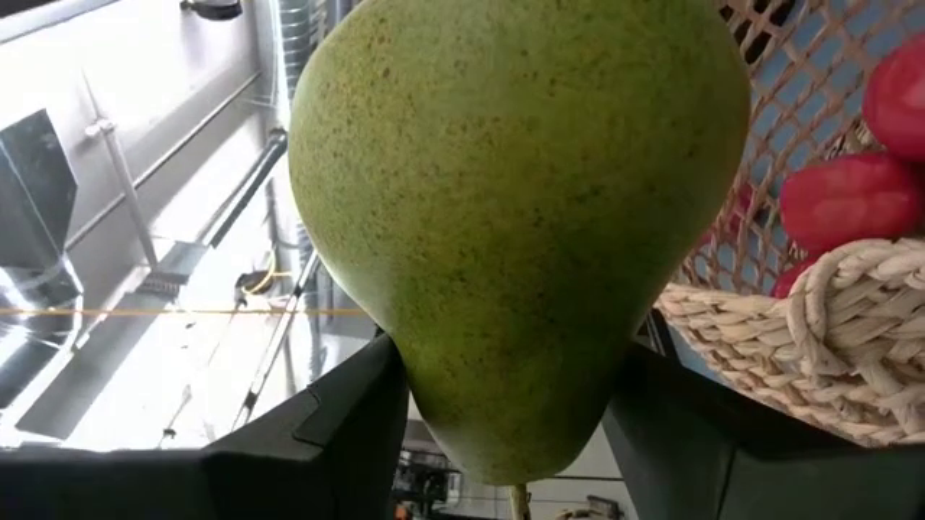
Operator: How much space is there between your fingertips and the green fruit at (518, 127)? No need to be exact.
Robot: 6 centimeters.
